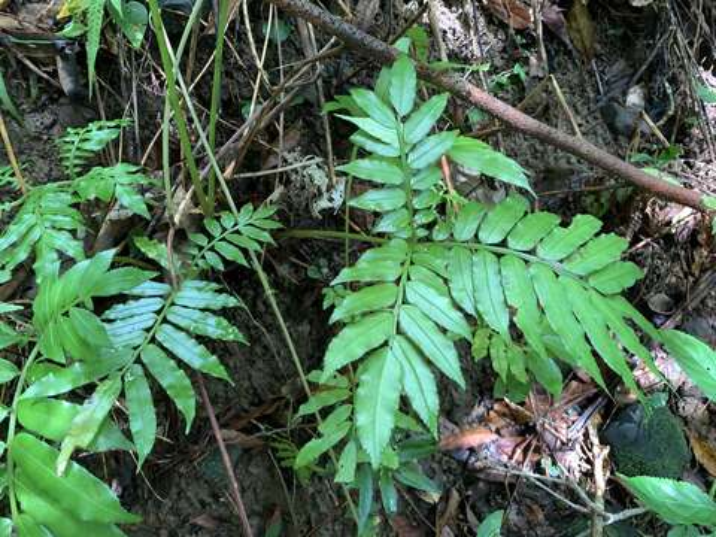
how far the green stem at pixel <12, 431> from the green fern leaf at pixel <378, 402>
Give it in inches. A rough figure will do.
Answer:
12
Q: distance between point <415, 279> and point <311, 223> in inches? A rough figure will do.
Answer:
14
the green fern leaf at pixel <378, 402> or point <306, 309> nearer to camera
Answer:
green fern leaf at pixel <378, 402>
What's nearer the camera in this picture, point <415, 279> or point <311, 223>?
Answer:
point <415, 279>
